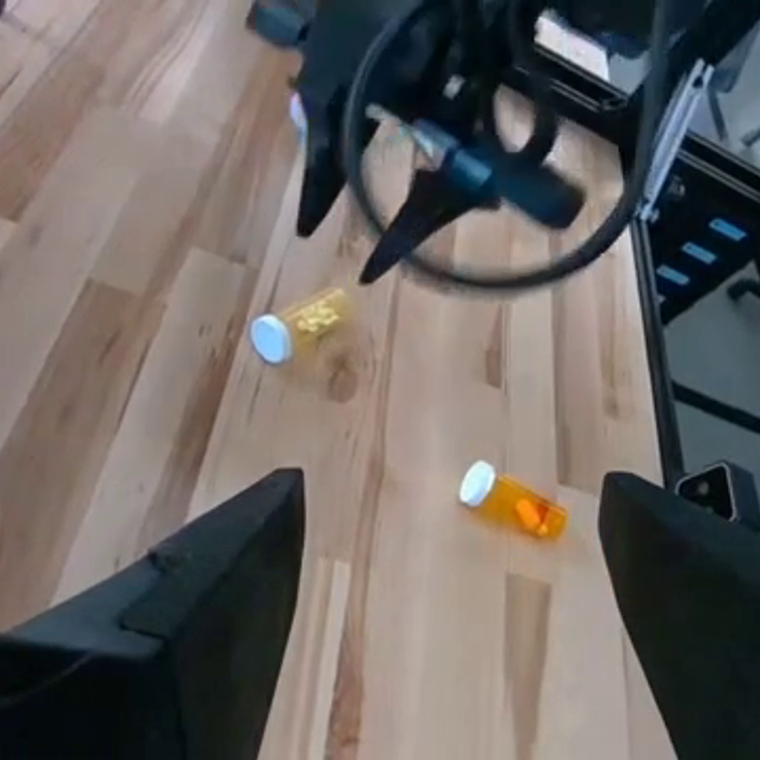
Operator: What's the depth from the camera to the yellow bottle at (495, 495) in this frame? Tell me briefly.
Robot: Estimated at 41.2 centimeters.
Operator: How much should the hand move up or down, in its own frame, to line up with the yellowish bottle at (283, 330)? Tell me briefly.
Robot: Go 4.8 centimeters down.
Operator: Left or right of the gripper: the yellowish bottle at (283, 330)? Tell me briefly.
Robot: Left!
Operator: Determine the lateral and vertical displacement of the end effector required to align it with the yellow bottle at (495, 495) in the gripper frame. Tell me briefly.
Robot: Go 4.4 centimeters to the right and 14.7 centimeters down.
